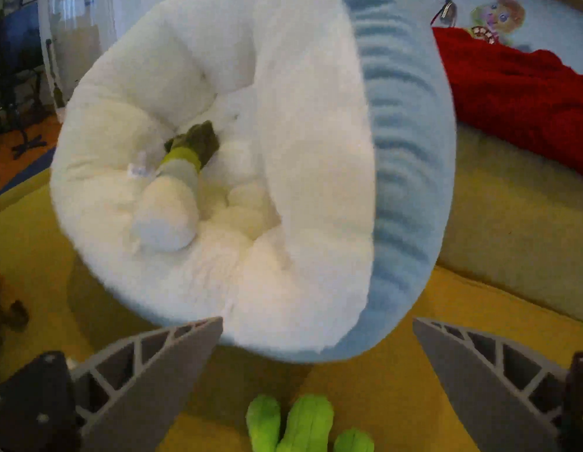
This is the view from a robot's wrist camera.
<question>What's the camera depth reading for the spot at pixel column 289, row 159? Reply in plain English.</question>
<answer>Its depth is about 17.8 cm.</answer>
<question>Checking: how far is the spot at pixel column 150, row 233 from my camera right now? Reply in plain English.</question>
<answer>Roughly 22.9 cm from the viewpoint.</answer>
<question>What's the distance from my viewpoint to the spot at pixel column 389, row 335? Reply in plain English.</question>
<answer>That's 30.4 cm.</answer>
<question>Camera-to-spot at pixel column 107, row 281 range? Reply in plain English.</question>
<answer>About 24.8 cm from the camera.</answer>
